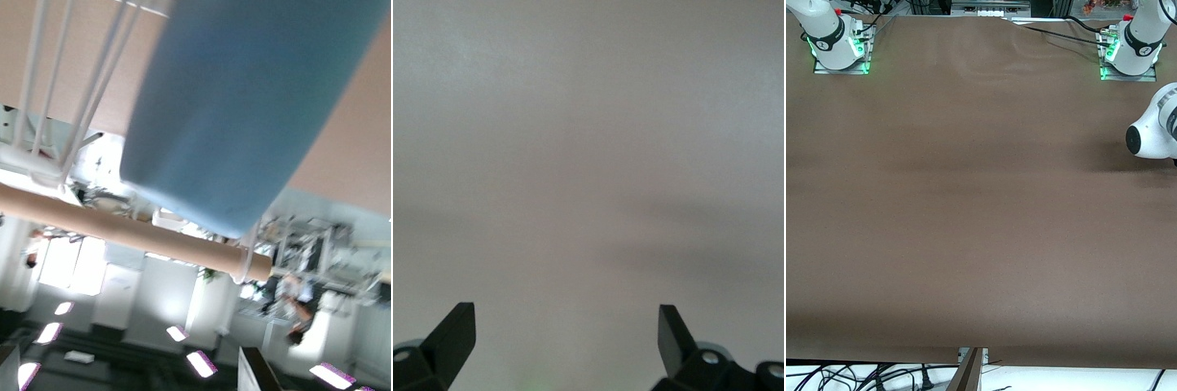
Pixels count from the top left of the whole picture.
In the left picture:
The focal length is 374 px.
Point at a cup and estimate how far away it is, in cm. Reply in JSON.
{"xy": [257, 92], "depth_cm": 12.5}
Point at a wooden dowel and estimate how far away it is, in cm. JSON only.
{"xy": [37, 204], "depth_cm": 17.3}
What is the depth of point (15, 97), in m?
0.544
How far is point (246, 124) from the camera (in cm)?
12.8
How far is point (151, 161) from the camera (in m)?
0.141
